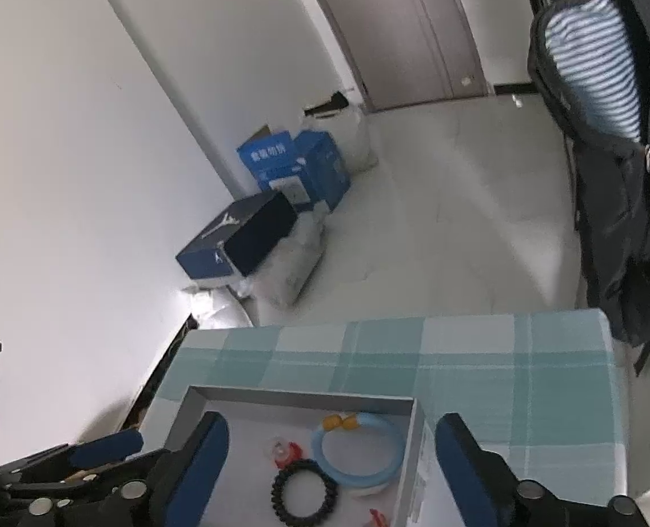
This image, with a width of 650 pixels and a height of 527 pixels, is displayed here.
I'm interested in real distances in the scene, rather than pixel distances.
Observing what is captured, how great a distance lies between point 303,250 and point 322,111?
0.707 meters

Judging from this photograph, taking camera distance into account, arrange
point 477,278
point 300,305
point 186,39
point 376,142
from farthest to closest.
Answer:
1. point 376,142
2. point 186,39
3. point 300,305
4. point 477,278

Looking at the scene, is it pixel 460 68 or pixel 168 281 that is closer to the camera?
pixel 168 281

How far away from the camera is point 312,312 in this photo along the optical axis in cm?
101.1

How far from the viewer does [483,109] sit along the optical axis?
173.5cm

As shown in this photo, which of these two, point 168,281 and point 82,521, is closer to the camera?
point 82,521

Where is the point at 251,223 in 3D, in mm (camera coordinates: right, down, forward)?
(-221, -125, 1057)

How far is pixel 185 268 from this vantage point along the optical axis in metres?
1.115

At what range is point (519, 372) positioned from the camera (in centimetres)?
21.3

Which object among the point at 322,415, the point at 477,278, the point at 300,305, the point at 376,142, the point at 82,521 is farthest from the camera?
the point at 376,142

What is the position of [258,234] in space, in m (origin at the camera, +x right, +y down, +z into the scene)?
(-0.204, -0.092, 1.071)

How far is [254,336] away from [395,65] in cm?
226.2

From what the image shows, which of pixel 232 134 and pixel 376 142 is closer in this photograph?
pixel 232 134

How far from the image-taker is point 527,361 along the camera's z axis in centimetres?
21.5

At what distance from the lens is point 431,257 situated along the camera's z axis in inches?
39.12

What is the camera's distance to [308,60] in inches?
74.09

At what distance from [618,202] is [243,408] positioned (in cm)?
39.0

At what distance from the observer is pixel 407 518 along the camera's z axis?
14.1cm

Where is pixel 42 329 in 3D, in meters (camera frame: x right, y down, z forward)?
(-0.774, 0.139, 0.721)

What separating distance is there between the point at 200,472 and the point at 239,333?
30.1cm

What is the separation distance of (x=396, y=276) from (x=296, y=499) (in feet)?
2.710

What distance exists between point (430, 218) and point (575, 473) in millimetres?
1046

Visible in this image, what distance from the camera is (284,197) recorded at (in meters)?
1.178
